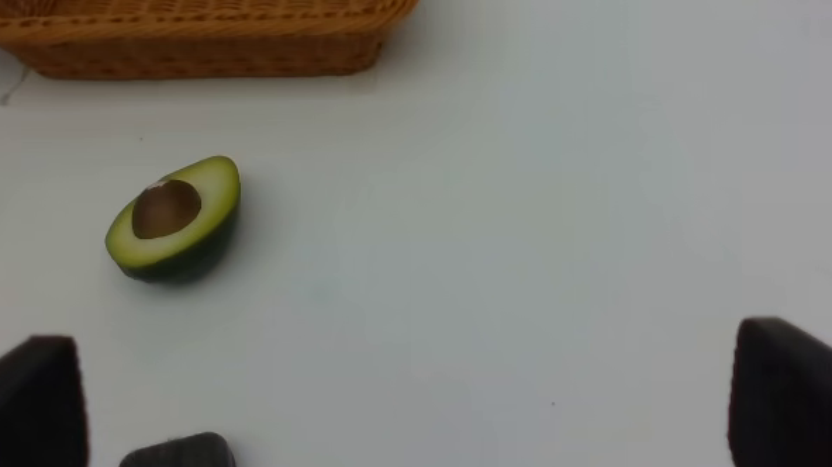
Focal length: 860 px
In the direction the gripper is pointing, how far off is the halved avocado? Answer in metres.
=> Approximately 0.287 meters
Does aligning the hand with the halved avocado involve moving right?
=> No
